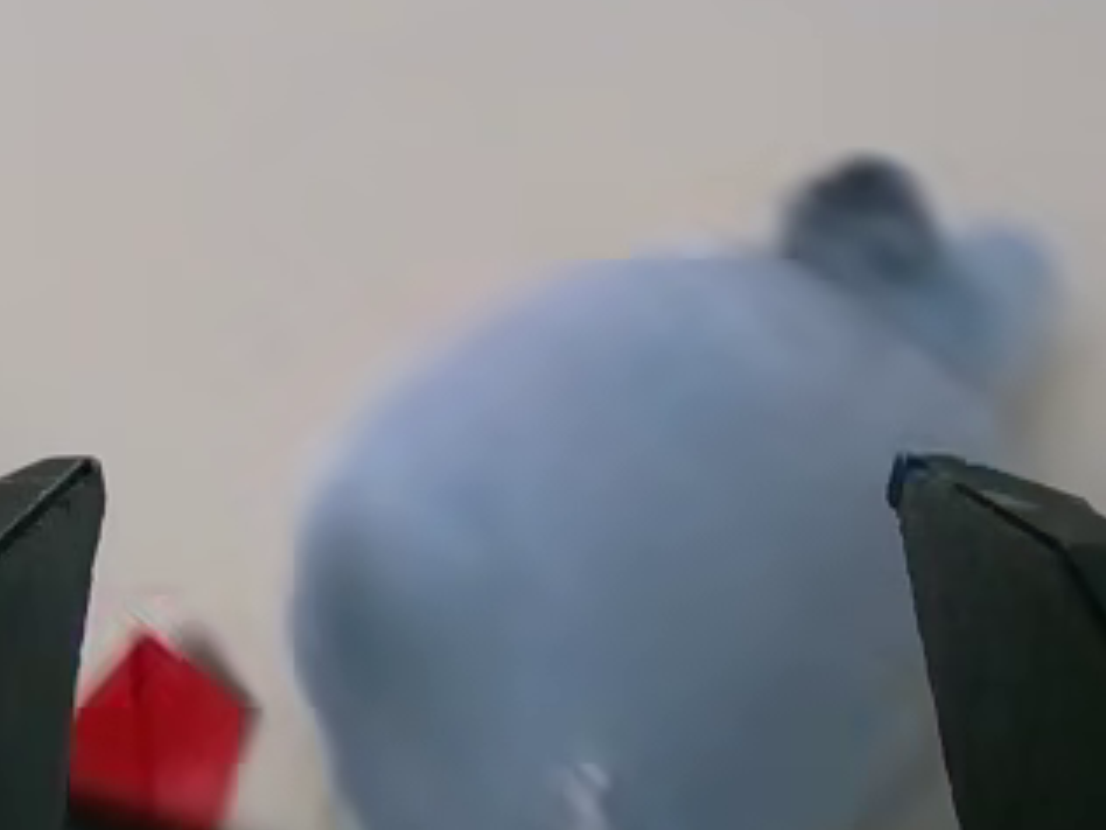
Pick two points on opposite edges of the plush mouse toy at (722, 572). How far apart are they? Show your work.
True span: about 8.6 cm
Edge pixels: (492, 316), (908, 779)
Span in the image = sqrt((908 - 492)^2 + (779 - 316)^2) = 622 px
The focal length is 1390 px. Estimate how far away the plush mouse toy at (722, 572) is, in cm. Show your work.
Depth = focal length * true span / span in the image = 1390 * 8.6 / 622 = 19.2 cm
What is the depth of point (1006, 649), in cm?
10.4
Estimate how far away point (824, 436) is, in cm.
19.4
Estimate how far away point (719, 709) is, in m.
0.184
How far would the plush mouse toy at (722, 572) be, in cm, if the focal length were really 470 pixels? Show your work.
Depth = focal length * true span / span in the image = 470 * 8.6 / 622 = 6.5 cm
